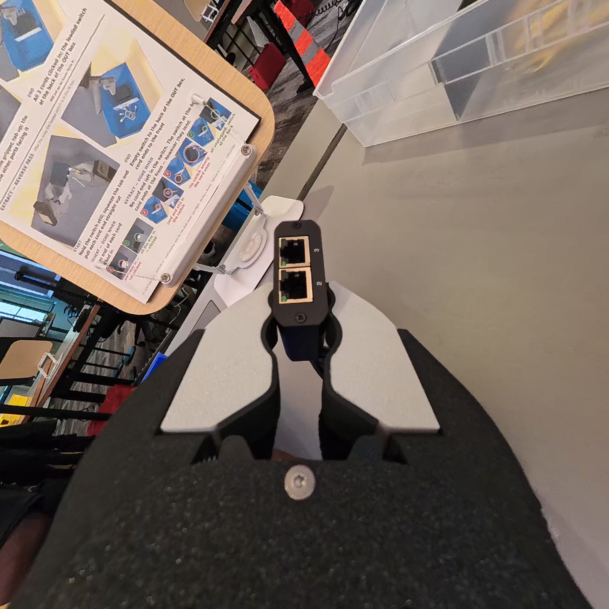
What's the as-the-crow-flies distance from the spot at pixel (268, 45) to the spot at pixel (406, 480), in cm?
about 479.1 centimetres
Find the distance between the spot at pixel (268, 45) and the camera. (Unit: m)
about 3.352 metres
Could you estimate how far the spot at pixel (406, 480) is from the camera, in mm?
about 49 millimetres
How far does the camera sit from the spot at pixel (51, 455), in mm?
about 1010 millimetres
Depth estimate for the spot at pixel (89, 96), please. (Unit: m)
about 0.304 metres
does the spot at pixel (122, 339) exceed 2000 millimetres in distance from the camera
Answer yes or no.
yes
